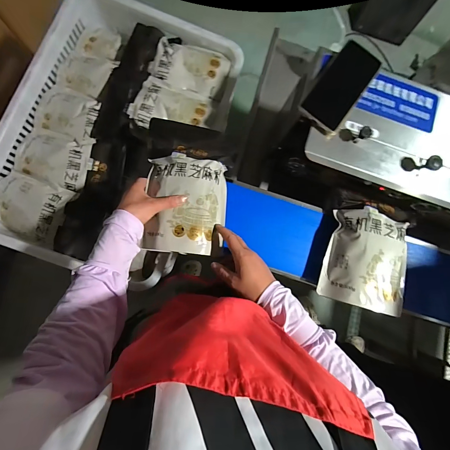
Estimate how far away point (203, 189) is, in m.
0.478
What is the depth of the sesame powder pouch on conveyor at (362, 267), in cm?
50.3
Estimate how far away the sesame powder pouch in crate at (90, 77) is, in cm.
64.9
